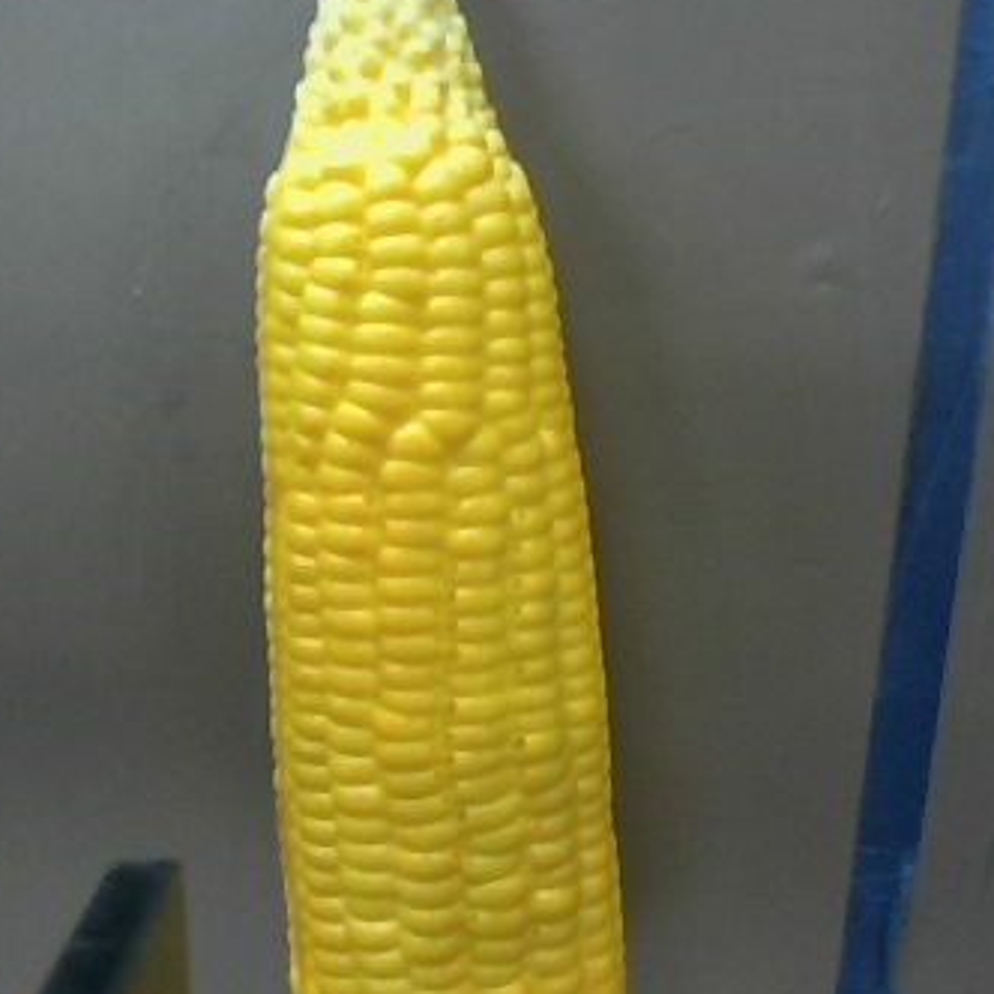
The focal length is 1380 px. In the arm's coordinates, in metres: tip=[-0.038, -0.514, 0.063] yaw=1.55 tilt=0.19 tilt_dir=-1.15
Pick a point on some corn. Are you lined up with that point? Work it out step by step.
Corn: pixel (438, 702)
Going straight down, the gripper lands at: (620, 754)
Gap right in the picture ≈ -0.022 m
Gap up in the picture ≈ 0.014 m
Picture right, in the arm's axes = (cos(yaw), sin(yaw)) = (cos(1.55), sin(1.55)) = (0.021, 1.000)
Picture up, in the arm's axes = (-sin(yaw), cos(yaw)) = (-1.000, 0.021)
Move = gap right × picture right + gap up × picture up = -0.022 × (0.021, 1.000) + 0.014 × (-1.000, 0.021) = (-0.014, -0.022) m
Goal = tip + move = (-0.038, -0.514) + (-0.014, -0.022) = (-0.052, -0.536) m
Length of the move = √((-0.014)² + (-0.022)²) = 0.026 m
Lined up (within 0.02 m)? 0.026 ≥ 0.02, so no
